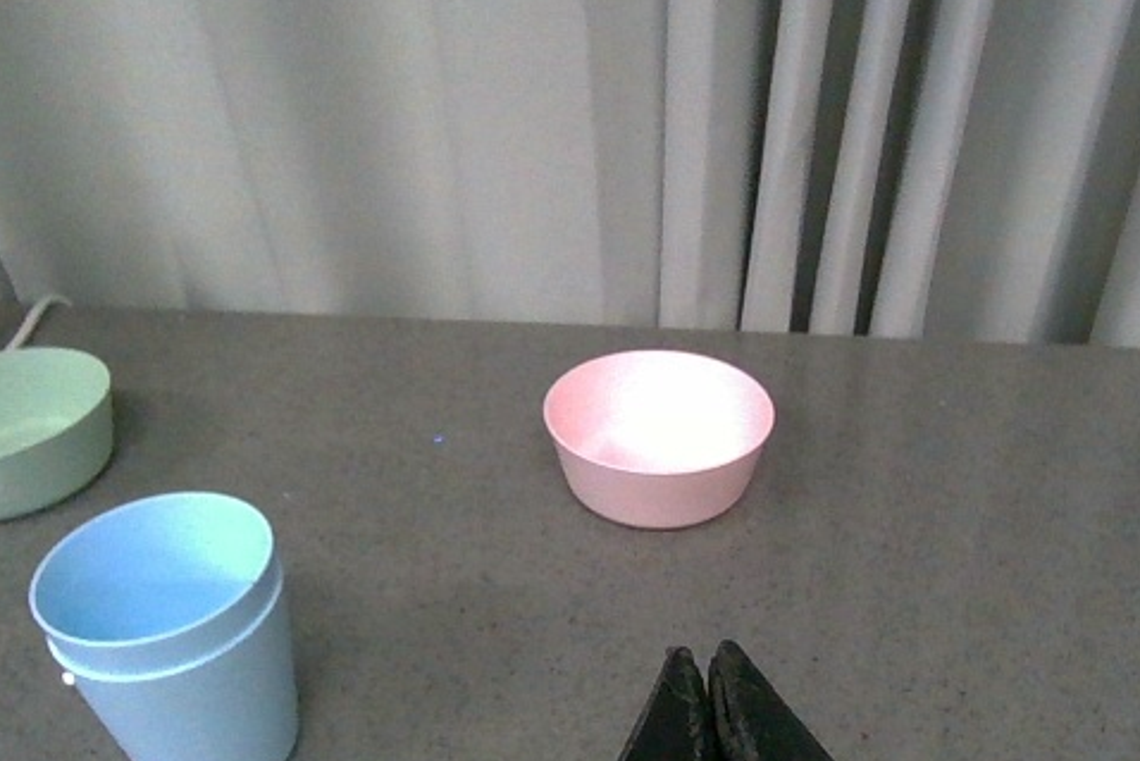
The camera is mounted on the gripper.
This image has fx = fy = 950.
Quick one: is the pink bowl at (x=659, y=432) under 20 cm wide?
yes
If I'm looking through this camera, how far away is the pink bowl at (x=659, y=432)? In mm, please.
around 544 mm
